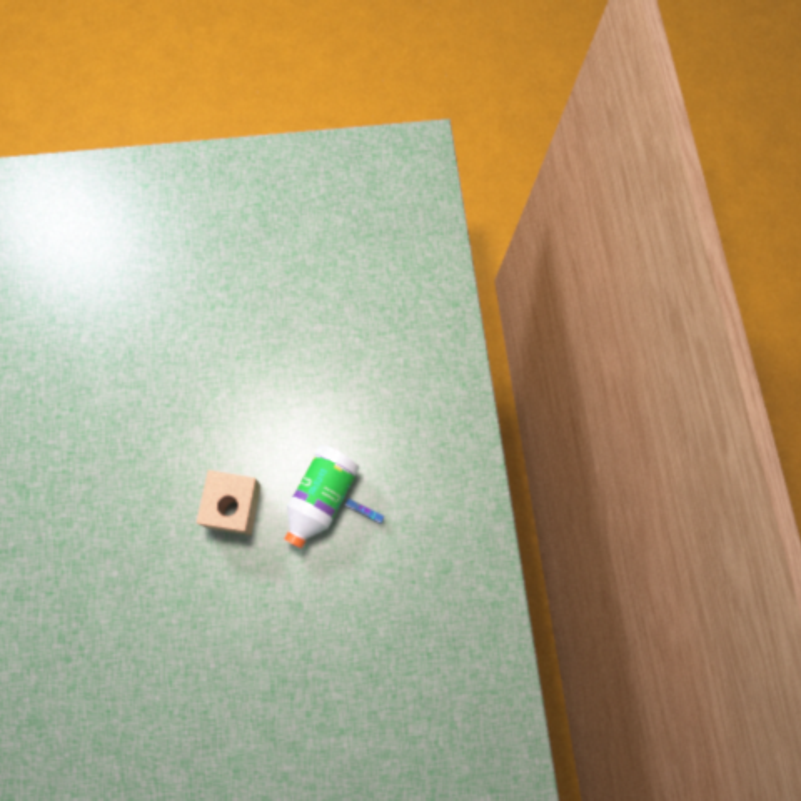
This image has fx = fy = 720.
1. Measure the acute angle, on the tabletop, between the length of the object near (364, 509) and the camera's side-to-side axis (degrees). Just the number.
26
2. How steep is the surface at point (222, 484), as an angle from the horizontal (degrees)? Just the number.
0
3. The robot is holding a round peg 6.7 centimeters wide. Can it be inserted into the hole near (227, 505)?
No
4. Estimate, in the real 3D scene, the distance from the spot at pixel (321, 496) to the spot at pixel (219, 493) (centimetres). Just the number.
14.7
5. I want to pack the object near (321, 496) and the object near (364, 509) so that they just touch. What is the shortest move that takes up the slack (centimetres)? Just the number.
1.0
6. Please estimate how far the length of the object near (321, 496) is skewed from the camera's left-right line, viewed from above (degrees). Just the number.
63
